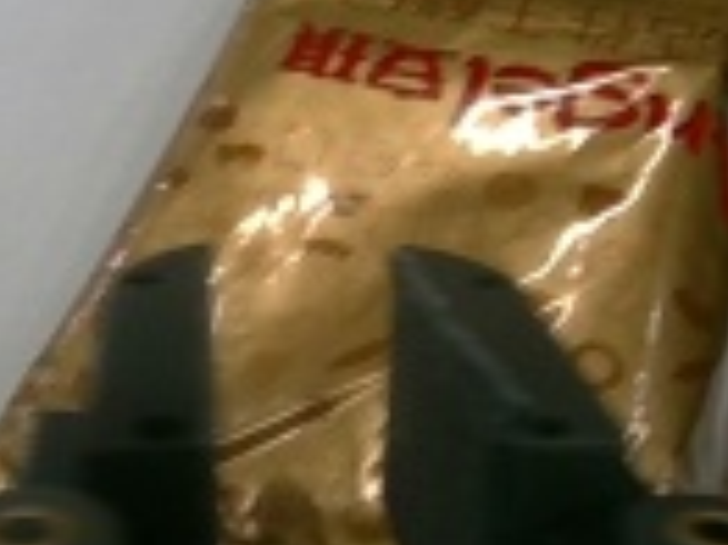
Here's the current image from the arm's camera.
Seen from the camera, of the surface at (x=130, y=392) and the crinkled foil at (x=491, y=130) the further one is the crinkled foil at (x=491, y=130).
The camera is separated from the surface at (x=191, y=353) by 9.3 centimetres.
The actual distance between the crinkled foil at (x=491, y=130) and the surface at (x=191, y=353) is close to 7.0 centimetres.
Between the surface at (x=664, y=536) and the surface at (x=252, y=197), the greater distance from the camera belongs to the surface at (x=252, y=197).
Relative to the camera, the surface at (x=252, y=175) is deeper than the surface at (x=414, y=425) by 4.9 centimetres.
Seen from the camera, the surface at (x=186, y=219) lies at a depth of 14.8 centimetres.
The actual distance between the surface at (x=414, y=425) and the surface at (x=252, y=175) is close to 5.8 centimetres.
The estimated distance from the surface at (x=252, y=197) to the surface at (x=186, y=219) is 0.9 centimetres.
